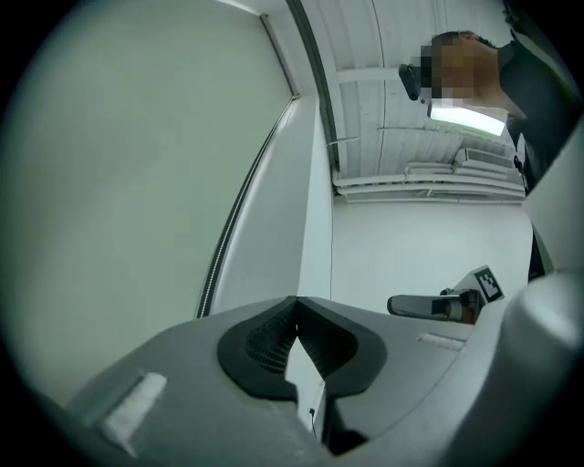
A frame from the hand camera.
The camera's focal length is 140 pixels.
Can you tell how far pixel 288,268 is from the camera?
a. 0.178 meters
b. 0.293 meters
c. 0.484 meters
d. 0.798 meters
b
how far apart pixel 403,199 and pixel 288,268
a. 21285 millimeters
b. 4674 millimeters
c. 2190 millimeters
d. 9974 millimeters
c
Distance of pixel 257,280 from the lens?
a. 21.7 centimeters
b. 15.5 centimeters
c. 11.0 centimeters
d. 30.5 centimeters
d
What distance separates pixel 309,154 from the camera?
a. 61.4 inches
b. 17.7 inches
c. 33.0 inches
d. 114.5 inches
b
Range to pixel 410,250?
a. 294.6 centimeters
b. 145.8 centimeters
b
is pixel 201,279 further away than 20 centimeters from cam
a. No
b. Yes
b
